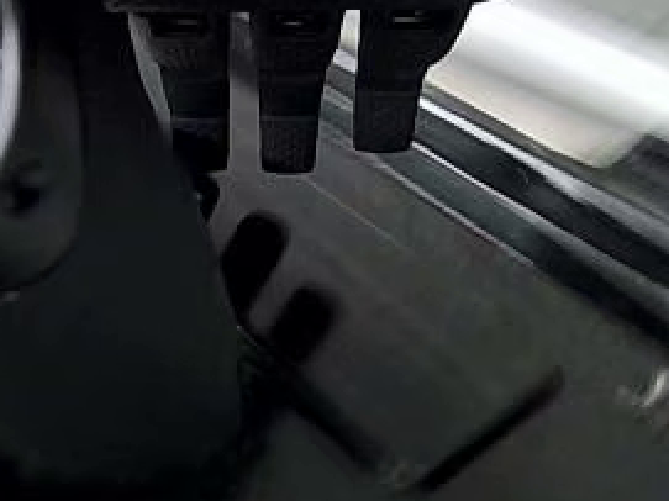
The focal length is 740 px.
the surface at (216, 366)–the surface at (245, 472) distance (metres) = 0.032
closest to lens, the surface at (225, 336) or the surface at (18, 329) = surface at (18, 329)
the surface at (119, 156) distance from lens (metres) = 0.080
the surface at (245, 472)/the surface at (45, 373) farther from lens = surface at (245, 472)
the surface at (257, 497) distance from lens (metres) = 0.140
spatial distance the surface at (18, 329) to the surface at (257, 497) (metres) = 0.076
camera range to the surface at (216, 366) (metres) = 0.121
